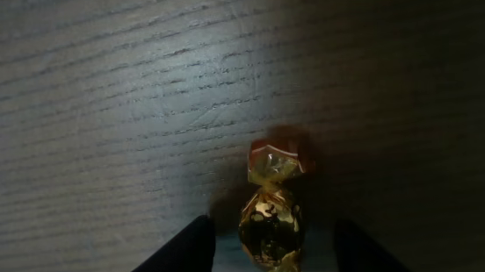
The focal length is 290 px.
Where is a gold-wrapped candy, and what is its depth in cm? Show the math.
Pixel: (271, 229)
Edges: (244, 208), (300, 213)
Apparent size = √((300 - 244)² + (213 - 208)²) = 56 px
Physical size ≈ 1.5 cm
Distance = focal length · physical size / apparent size = 290 · 1.5 / 56 = 7.8 cm
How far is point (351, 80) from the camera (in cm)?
8.4
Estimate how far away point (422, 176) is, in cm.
9.2
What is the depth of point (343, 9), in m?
0.08
